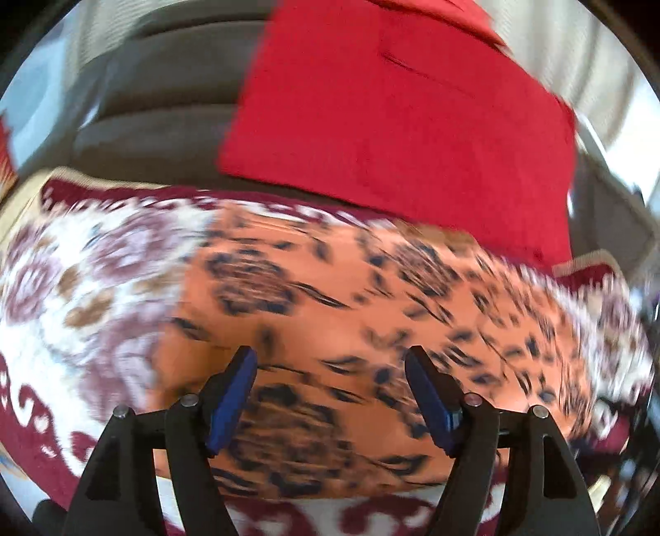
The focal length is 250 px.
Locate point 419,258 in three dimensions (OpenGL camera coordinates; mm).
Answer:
(100, 27, -271)

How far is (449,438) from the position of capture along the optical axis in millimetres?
61

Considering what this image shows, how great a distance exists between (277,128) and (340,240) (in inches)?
10.55

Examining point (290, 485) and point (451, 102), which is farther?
point (451, 102)

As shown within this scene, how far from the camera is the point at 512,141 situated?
1.375 ft

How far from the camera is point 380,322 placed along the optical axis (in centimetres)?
21.1

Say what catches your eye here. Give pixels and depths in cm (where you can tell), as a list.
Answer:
- cloth (350, 330): 19.8 cm
- blanket (83, 296)
- red cushion (392, 115): 39.1 cm

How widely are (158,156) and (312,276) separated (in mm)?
404

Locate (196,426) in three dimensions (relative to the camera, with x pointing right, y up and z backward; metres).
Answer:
(-0.039, -0.043, -0.059)

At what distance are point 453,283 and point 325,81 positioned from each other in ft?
1.355

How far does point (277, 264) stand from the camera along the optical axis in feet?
0.723

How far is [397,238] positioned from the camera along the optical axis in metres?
0.285

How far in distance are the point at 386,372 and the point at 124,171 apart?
561 mm

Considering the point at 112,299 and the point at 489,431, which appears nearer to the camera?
the point at 489,431

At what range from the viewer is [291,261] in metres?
0.226

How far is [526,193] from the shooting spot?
447 millimetres

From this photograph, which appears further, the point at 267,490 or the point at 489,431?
the point at 267,490

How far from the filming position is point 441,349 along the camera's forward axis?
206 millimetres
